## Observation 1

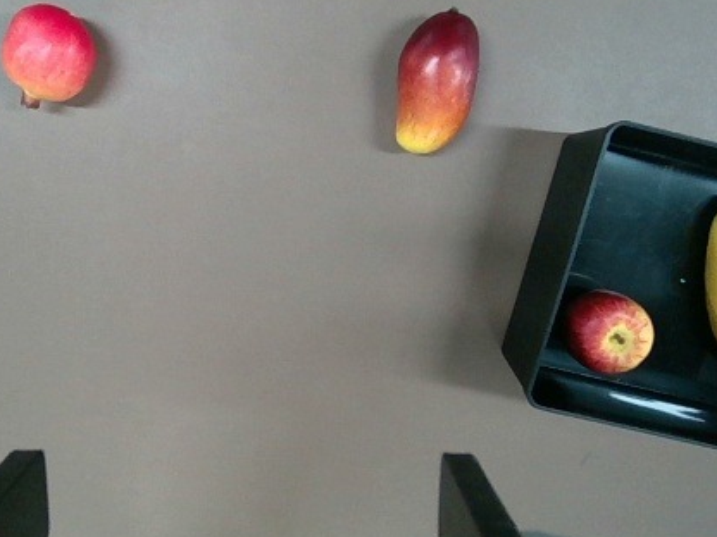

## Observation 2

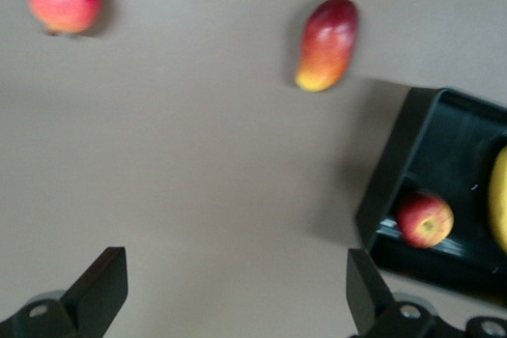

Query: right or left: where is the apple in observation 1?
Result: Right.
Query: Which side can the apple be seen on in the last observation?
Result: Right.
